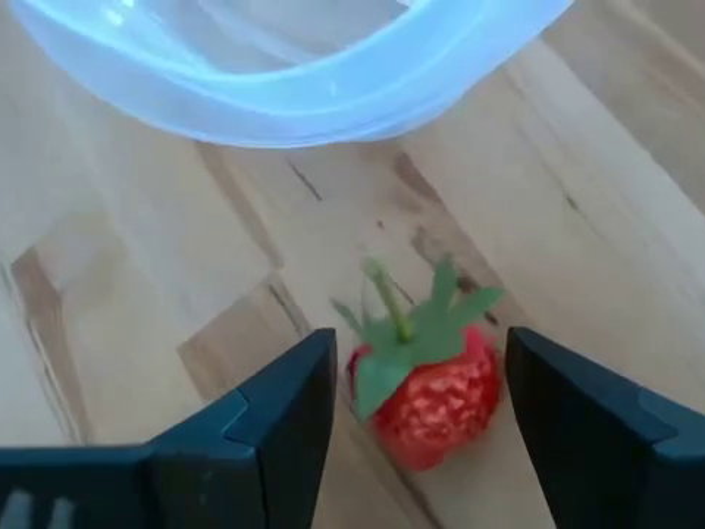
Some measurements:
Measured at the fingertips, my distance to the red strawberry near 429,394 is 11 millimetres.
